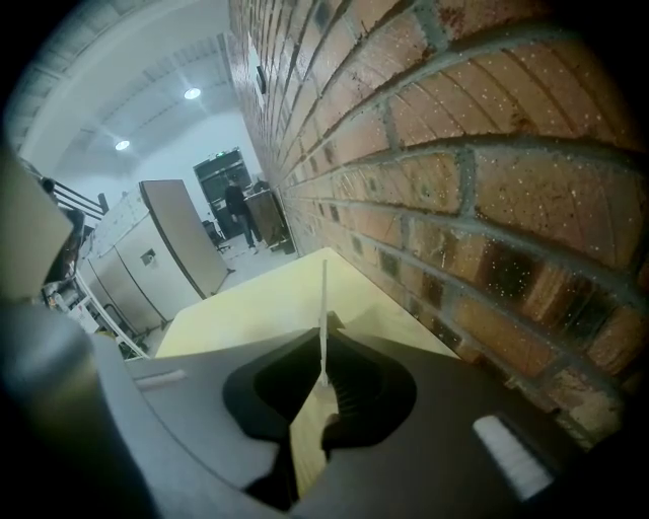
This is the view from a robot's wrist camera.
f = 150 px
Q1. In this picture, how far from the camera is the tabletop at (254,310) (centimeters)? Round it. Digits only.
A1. 35

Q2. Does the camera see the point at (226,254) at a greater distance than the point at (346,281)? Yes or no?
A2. yes

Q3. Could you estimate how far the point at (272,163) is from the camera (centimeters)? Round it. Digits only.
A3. 110

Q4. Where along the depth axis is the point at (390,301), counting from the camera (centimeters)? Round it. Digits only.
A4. 26

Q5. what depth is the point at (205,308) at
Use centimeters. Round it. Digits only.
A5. 41

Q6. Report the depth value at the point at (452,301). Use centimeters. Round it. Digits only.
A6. 13

